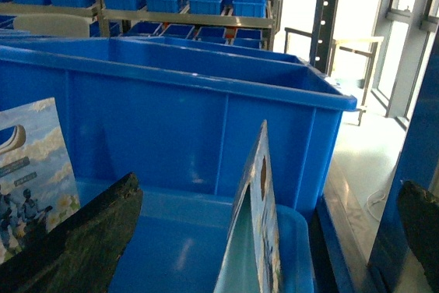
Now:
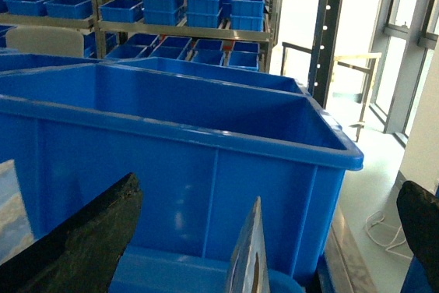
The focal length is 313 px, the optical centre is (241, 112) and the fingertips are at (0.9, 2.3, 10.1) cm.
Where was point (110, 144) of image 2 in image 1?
[131, 93]
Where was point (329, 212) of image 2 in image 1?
[328, 150]
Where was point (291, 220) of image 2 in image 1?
[293, 159]
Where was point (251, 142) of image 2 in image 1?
[258, 87]
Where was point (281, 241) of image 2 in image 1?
[284, 178]
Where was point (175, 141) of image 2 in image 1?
[190, 88]
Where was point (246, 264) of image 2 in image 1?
[254, 163]
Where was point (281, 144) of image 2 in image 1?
[284, 89]
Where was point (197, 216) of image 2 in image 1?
[209, 158]
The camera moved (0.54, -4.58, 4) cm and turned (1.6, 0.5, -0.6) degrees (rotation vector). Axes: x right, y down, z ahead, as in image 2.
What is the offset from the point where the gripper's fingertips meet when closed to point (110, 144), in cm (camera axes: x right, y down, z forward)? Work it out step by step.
In image 1: (131, 93)
Lens distortion: small
Without the rotation = (131, 93) rotated by (-1.6, -0.5, 0.6) degrees = (128, 101)
Disparity in y = 101 - 144 = -43 px
Pixels from centre = 101 - 112 = -11 px
Depth = (focal length * move down - pixels from centre * move ahead) / disparity = (313 * (-4.58) - (-11) * 4) / (-43) = (-1433.54 - (-44)) / (-43) = -1389.54 / (-43) = 32.3 cm
Right of the camera = (x - centre x) * depth / focal length = (110 - 241) * 32.3 / 313 = -13.5 cm
Down from the camera = (y - centre y) * depth / focal length = (144 - 112) * 32.3 / 313 = 3.3 cm
Offset = (right, down, depth) - fingertips = (-13.5, 3.3, 32.3) - (0.9, 2.3, 10.1) = (-14.4, 1.0, 22.2) cm
If I closed now, would that point be between the fingertips? no
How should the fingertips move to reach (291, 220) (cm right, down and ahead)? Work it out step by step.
In image 1: (293, 159)
Lens distortion: small
Without the rotation = (293, 159) rotated by (-1.6, -0.5, 0.6) degrees = (290, 168)
Disparity in y = 168 - 220 = -52 px
Pixels from centre = 168 - 112 = 56 px
Depth = (focal length * move down - pixels from centre * move ahead) / disparity = (313 * (-4.58) - 56 * 4) / (-52) = (-1433.54 - 224) / (-52) = -1657.54 / (-52) = 31.9 cm
Right of the camera ≈ 5.1 cm
Down from the camera ≈ 11.2 cm
Offset = (right, down, depth) - fingertips = (5.1, 11.2, 31.9) - (0.9, 2.3, 10.1) = (4.2, 8.9, 21.8) cm
If I closed now, would that point be between the fingertips? no
